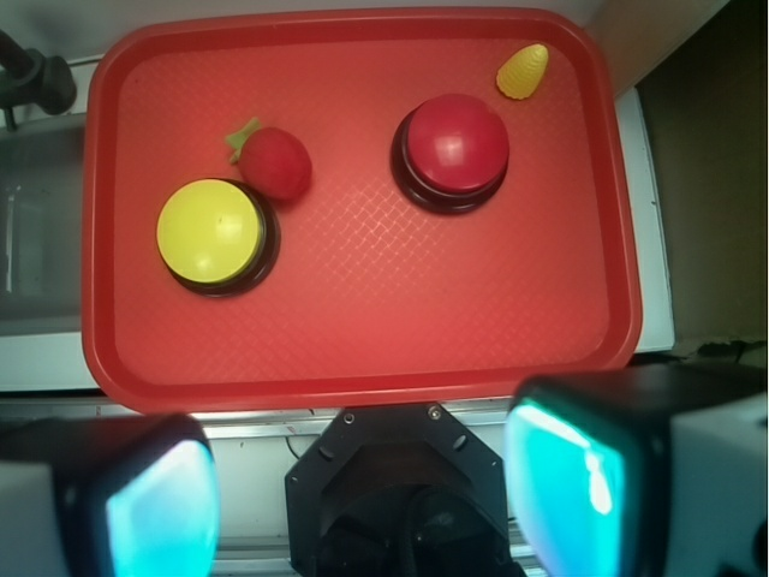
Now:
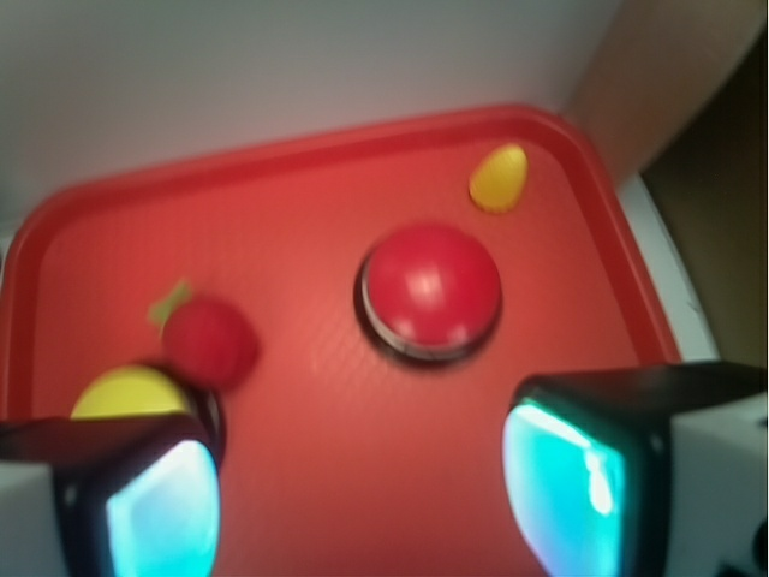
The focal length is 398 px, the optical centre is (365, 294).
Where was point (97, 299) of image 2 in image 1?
[175, 126]
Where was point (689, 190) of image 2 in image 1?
[671, 109]
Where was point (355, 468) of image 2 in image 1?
[376, 277]
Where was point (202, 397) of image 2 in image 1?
[268, 212]
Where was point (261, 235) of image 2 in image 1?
[318, 89]
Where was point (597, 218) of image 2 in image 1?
[594, 118]
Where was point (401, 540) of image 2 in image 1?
[404, 331]
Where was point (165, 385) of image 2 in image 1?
[241, 198]
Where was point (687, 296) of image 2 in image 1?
[651, 195]
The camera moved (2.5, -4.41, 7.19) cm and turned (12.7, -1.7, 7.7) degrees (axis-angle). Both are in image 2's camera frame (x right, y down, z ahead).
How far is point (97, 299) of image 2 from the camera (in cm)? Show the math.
In image 1: (175, 126)
Lens distortion: too large to triangulate
Depth ~ 25.0 cm
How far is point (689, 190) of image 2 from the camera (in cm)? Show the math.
In image 1: (671, 109)
Lens distortion: too large to triangulate
Depth ~ 23.4 cm
